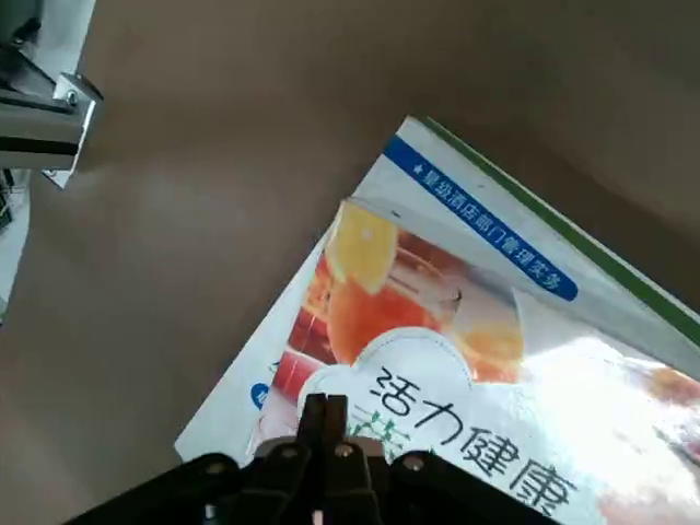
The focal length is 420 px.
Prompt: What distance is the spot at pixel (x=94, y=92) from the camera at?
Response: The camera is 29.8 centimetres from the spot at pixel (x=94, y=92).

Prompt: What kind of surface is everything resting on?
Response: A plain brown surface

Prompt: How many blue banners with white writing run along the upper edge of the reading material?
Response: There is one blue banner with white writing.

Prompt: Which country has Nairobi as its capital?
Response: Kenya

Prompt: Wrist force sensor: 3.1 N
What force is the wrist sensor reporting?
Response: The wrist sensor is reporting 3.1 N.

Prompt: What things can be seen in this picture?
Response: Two overlapping books with Chinese writing, a black gripper at the bottom edge, and some grey and white equipment at the upper left.

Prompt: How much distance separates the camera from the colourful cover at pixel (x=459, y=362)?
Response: About 16.1 centimetres.

